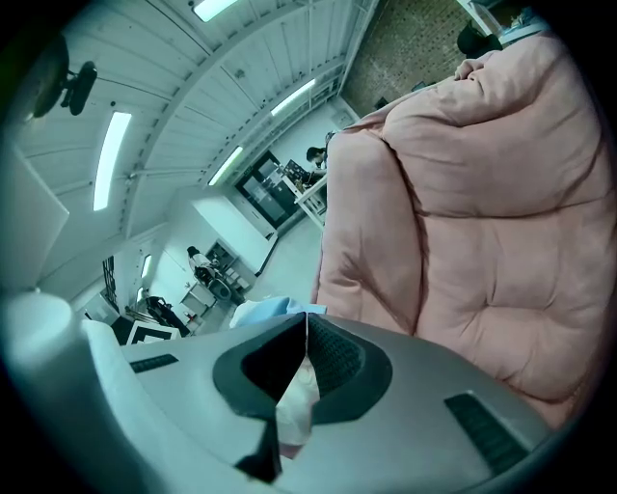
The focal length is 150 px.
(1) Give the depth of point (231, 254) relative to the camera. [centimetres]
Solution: 312.2 cm
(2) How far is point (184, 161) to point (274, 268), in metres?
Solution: 2.903 m
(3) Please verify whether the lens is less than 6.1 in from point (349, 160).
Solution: No
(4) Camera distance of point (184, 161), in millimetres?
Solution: 2144 mm
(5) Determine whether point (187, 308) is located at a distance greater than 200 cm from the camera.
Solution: Yes
